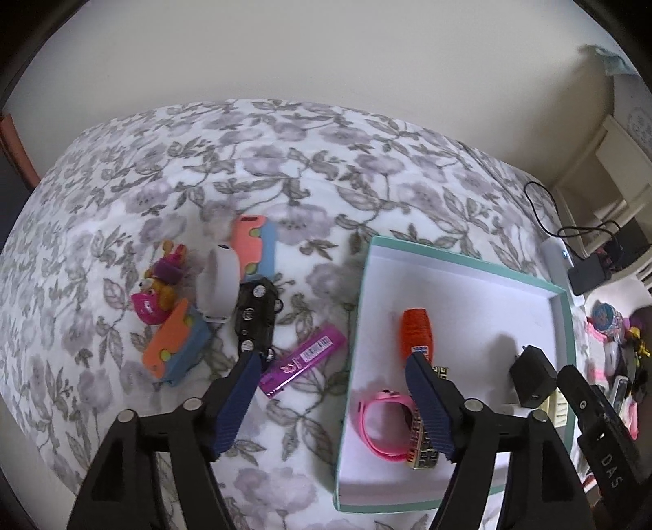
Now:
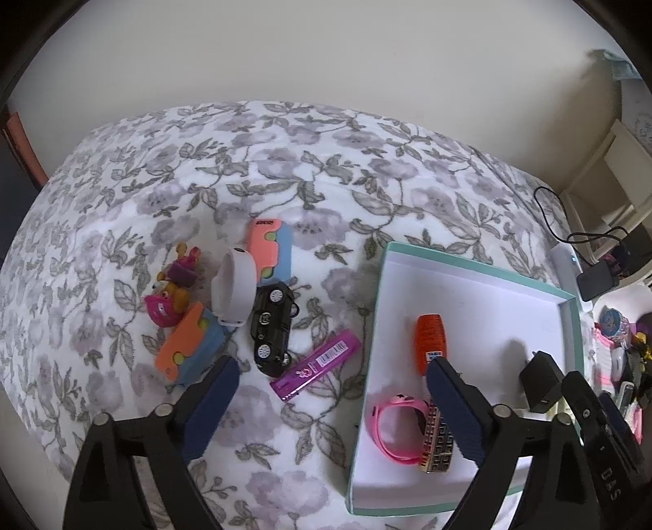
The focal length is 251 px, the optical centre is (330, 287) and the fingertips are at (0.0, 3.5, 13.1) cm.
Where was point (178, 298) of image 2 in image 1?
[164, 295]
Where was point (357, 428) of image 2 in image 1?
[342, 424]
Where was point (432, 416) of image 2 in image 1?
[417, 412]
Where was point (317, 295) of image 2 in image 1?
[301, 291]
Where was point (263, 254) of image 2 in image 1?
[248, 250]
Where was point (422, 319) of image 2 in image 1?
[407, 314]
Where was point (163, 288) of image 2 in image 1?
[150, 286]
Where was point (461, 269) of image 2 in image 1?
[448, 263]
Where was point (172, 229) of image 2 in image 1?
[160, 227]
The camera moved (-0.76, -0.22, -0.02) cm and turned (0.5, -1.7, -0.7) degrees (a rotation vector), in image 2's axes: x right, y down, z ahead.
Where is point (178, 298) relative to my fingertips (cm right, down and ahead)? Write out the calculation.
Match in image 1: (164, 295)
Lens distortion: too large to triangulate
Depth: about 18.4 cm
Right of the camera: about -12.9 cm
Down from the camera: about 0.9 cm
Offset = (right, down, depth) - fingertips = (-12.9, 0.9, 18.4) - (0.0, 3.5, 13.1) = (-12.9, -2.6, 5.3) cm
Would the fingertips close on that exact spot? no
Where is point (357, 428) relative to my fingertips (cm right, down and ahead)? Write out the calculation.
Match in image 1: (342, 424)
Lens distortion: too large to triangulate
Depth: about 16.4 cm
Right of the camera: about 2.0 cm
Down from the camera: about 10.5 cm
Offset = (right, down, depth) - fingertips = (2.0, 10.5, 16.4) - (0.0, 3.5, 13.1) = (2.0, 7.0, 3.3) cm
Would the fingertips close on that exact spot? no
